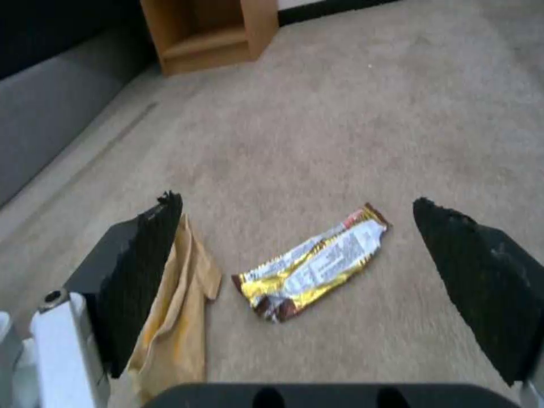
The silver-yellow foil wrapper at [282, 287] — how long is it? (in inches) Roughly is fine. -> 8 in
Tell me the width of the silver-yellow foil wrapper at [282, 287] in the real world. (in inches) Roughly is fine. -> 3 in
Find the depth of the silver-yellow foil wrapper at [282, 287]. (in inches) Roughly is fine. -> 13 in
